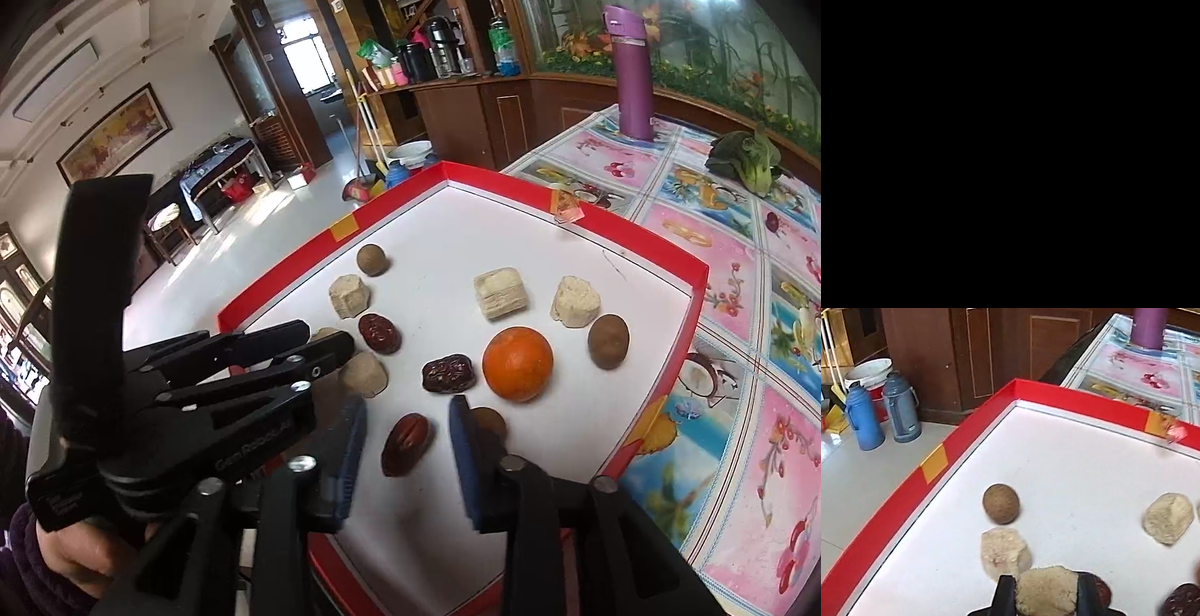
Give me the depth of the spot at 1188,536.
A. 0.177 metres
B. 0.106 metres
A.

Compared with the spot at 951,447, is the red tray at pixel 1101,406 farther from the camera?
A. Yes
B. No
A.

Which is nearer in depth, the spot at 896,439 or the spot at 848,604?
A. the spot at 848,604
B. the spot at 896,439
A.

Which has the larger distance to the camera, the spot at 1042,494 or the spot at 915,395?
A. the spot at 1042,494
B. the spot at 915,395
B.

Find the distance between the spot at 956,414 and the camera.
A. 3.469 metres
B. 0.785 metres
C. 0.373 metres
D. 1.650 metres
D.

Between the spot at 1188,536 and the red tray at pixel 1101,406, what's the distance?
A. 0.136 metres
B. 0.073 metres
A.

